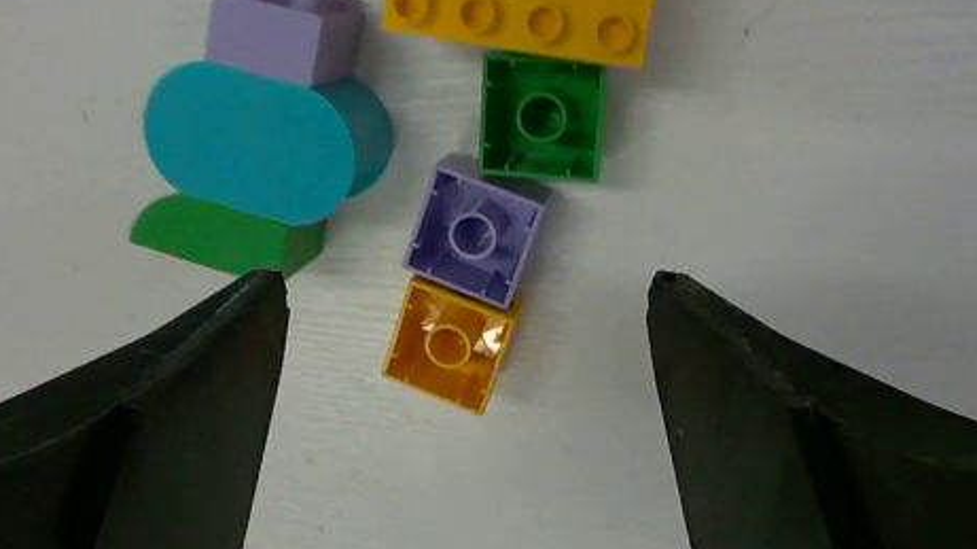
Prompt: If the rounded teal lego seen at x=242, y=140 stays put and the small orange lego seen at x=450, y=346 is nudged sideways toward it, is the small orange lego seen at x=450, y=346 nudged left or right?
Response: left

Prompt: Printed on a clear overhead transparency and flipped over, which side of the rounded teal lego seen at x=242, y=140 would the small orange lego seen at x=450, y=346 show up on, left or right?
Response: left

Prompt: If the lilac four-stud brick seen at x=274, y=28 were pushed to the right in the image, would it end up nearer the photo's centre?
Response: yes

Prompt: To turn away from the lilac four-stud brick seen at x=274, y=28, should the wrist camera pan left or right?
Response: right

